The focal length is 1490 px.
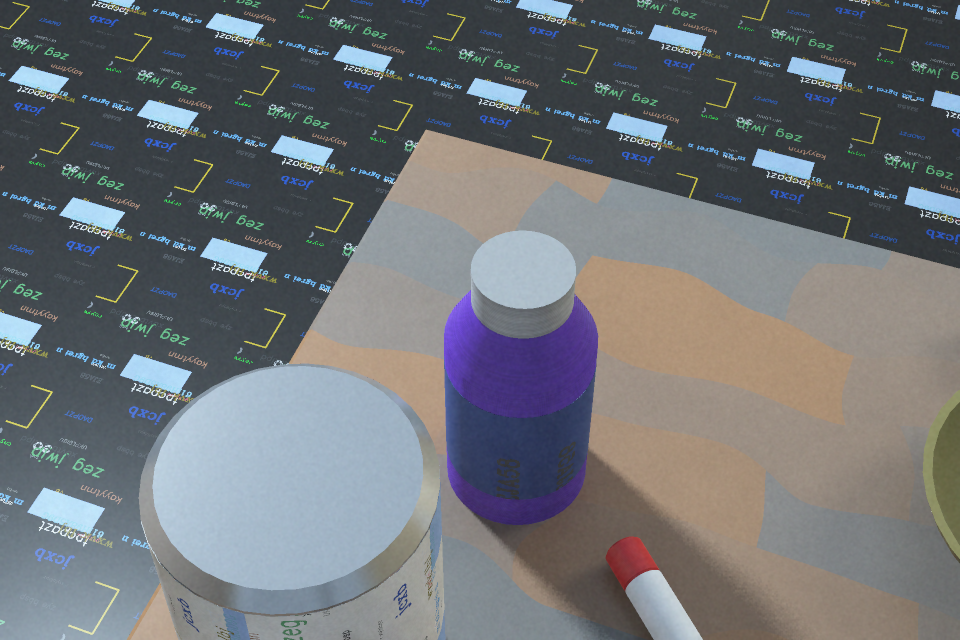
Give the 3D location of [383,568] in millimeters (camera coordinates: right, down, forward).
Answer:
(-23, 58, 351)

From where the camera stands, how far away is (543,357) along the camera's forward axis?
0.43m

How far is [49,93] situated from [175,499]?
4.637 ft

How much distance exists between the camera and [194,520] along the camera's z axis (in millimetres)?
356

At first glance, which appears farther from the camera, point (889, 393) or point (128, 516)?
point (128, 516)

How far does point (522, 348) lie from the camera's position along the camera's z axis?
0.43 metres

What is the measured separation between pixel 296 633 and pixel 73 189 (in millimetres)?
1306

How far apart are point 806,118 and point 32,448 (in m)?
0.89

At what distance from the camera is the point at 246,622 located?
1.145ft

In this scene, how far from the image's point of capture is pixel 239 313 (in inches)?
57.90

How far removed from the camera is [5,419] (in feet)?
4.55

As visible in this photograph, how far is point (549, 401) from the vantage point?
0.44 meters

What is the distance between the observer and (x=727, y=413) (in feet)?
1.69

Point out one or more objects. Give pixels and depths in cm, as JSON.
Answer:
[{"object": "bottle", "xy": [519, 381], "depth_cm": 43.1}]

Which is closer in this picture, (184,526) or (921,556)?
(184,526)

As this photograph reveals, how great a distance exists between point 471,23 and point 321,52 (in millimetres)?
181

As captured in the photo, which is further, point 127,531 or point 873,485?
point 127,531

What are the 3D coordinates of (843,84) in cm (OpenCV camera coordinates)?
(41.2, -26.7, 169.2)
